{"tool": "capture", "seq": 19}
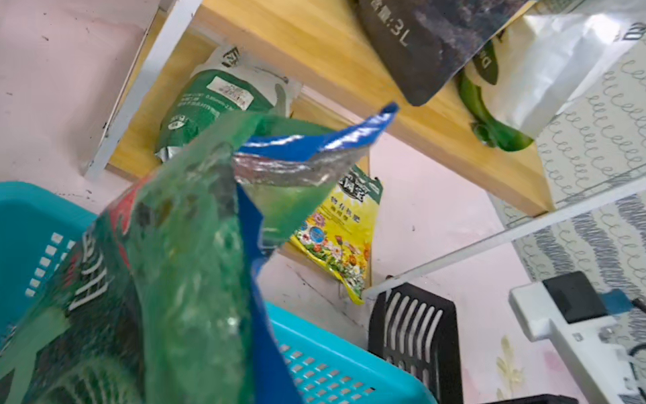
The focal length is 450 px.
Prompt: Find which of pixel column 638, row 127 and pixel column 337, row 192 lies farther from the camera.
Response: pixel column 638, row 127

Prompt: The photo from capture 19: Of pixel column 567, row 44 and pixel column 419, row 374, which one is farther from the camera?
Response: pixel column 419, row 374

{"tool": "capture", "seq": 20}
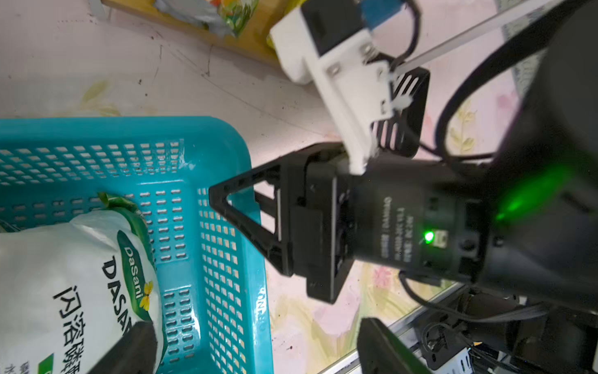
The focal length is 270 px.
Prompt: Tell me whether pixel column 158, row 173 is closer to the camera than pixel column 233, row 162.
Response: no

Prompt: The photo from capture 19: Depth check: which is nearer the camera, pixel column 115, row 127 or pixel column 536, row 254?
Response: pixel column 115, row 127

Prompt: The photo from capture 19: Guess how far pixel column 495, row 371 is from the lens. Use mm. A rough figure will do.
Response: 608 mm

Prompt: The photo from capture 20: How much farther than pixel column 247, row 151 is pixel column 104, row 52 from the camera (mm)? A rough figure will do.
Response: 40 mm

